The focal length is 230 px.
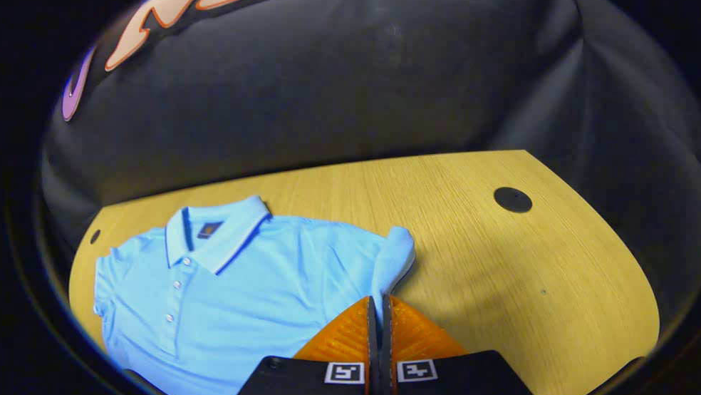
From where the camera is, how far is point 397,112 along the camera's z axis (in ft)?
0.983

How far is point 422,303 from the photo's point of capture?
156mm

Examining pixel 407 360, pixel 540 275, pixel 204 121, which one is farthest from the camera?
pixel 204 121

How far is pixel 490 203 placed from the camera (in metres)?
0.234

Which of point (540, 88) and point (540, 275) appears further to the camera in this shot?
point (540, 88)

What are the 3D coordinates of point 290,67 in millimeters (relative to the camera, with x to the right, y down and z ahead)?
(-82, -185, 238)

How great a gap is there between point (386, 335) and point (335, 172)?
267 millimetres

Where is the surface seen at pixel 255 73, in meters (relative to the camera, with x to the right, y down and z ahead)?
(-0.129, -0.180, 0.234)

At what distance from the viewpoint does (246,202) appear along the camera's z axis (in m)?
0.277

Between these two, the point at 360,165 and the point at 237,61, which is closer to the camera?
the point at 237,61

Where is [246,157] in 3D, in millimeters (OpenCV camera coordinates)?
(-162, -68, 321)

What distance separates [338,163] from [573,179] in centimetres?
66.2

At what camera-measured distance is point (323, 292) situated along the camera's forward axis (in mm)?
179

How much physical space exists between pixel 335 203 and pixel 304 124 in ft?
0.439

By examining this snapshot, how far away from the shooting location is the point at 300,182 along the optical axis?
316 millimetres

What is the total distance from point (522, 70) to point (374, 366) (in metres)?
0.488

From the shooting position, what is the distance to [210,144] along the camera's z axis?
0.962 feet

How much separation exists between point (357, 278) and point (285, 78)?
0.275m

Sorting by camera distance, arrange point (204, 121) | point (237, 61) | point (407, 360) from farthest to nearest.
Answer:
1. point (204, 121)
2. point (237, 61)
3. point (407, 360)

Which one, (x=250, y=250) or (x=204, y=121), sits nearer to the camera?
(x=250, y=250)

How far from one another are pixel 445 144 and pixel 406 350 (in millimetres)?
352

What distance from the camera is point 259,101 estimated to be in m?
0.264

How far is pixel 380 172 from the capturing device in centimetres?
31.3
